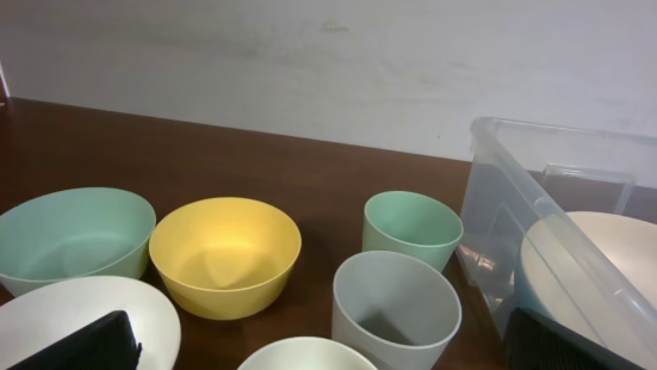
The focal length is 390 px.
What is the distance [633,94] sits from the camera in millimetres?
555

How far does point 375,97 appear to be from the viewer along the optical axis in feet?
1.93

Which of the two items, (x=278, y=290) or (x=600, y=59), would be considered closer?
(x=278, y=290)

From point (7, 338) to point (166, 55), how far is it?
1.523 feet

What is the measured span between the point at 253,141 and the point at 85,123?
25.5 cm

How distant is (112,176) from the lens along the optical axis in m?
0.46

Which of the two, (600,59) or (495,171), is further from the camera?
(600,59)

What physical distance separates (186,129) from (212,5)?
0.611ft

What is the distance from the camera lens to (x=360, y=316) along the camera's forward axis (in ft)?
0.92

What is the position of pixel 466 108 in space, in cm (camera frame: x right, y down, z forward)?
(20.7, -11.5, 58.3)

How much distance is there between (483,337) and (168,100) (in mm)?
552

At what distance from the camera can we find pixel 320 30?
0.55 metres

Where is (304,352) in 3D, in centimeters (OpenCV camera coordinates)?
(-1.2, 8.5, 19.3)

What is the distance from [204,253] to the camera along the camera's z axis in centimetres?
35.6

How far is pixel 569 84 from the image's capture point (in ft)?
1.82

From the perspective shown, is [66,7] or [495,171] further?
[66,7]

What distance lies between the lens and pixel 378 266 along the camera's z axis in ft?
0.86
